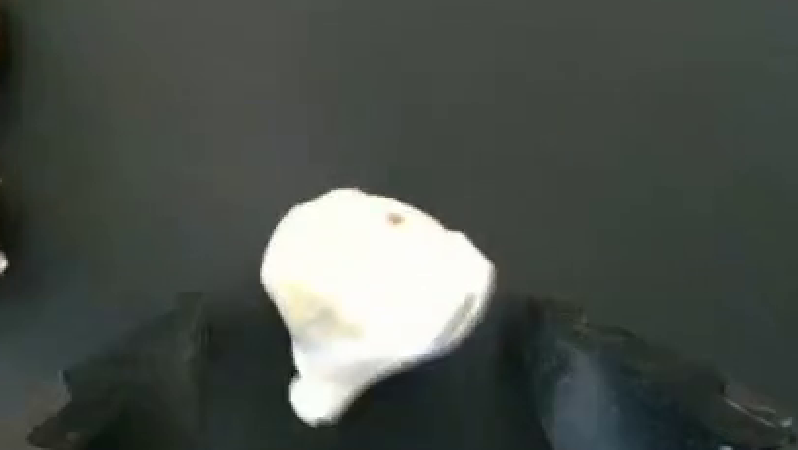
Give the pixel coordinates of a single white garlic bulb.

(370, 314)

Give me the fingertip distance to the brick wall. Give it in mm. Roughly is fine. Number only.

can't see any brick wall

